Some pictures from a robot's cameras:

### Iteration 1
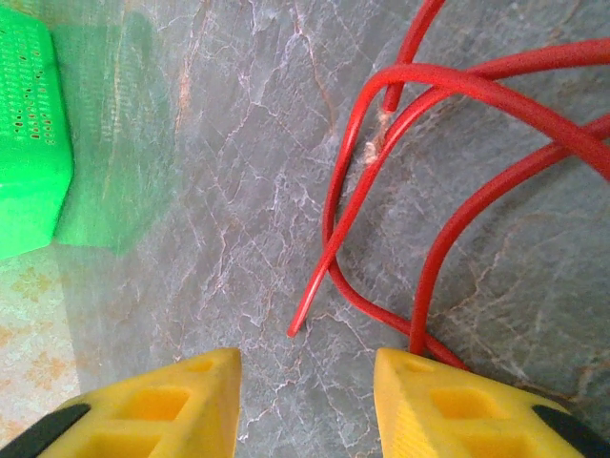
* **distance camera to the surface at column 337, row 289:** 0.11 metres

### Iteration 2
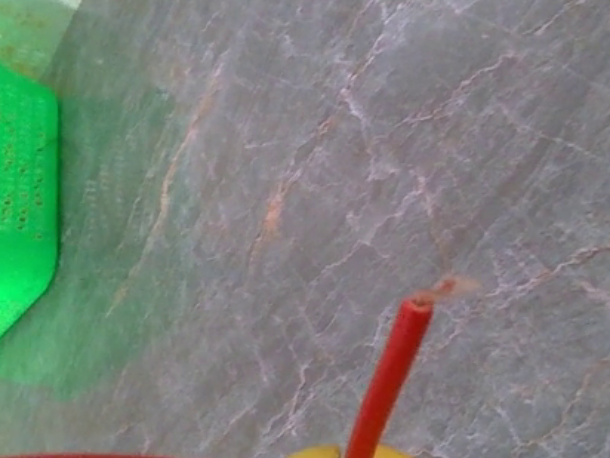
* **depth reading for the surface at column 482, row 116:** 0.18 metres
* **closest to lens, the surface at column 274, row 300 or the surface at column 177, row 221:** the surface at column 274, row 300
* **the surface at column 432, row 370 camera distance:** 0.18 metres

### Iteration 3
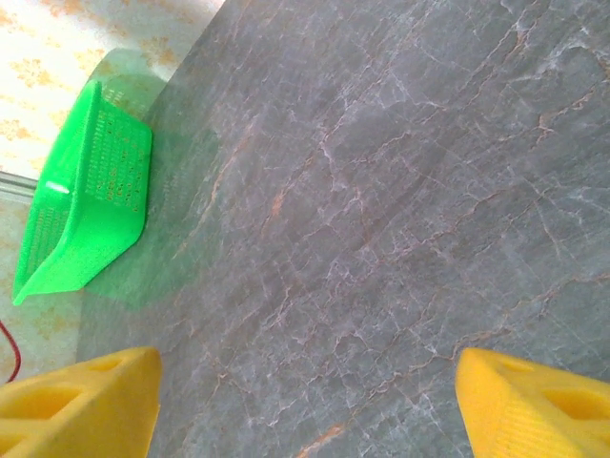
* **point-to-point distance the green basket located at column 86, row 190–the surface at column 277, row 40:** 0.28 metres
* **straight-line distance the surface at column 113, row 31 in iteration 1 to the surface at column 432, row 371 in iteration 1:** 0.28 metres
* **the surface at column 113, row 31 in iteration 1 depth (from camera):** 0.25 metres
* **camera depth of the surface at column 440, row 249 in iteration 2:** 0.18 metres
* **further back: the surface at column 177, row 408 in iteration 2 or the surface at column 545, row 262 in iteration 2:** the surface at column 177, row 408 in iteration 2
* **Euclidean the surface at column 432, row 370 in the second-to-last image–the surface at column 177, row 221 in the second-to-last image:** 0.20 metres
